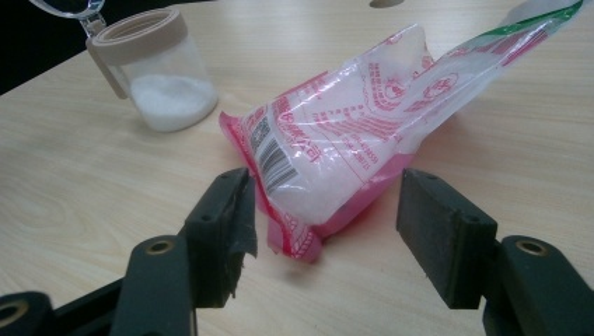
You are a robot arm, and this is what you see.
Guess how far the spot at pixel (577, 156) is from the lens. Give it in inches. -> 7.2 inches
For my depth test, please say which of the spot at pixel (468, 192) and the bag at (350, 153) is the farther object. -> the spot at pixel (468, 192)
Can you tell me which is farther away, the jar at (157, 74) or the spot at pixel (88, 287)? -> the jar at (157, 74)
Tell me: the spot at pixel (48, 118) or the spot at pixel (318, 114), which is nearer the camera? -> the spot at pixel (318, 114)
Can you tell how far the spot at pixel (129, 199) is from the camera? Give it in inches. -> 9.6 inches
Work out how far the spot at pixel (248, 230) is from the camera's viewpoint. Give it in inches. -> 3.5 inches
